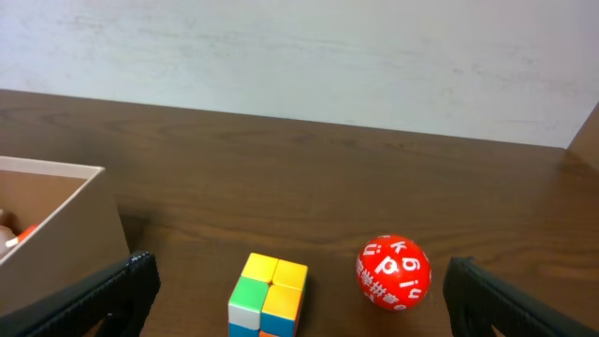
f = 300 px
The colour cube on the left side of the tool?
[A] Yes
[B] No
A
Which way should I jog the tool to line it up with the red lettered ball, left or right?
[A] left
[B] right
B
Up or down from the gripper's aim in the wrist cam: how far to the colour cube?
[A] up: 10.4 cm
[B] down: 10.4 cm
B
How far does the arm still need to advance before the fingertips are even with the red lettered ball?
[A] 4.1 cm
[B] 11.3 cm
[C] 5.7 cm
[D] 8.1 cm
B
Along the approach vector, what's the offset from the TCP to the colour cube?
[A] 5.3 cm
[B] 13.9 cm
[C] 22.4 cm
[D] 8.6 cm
D
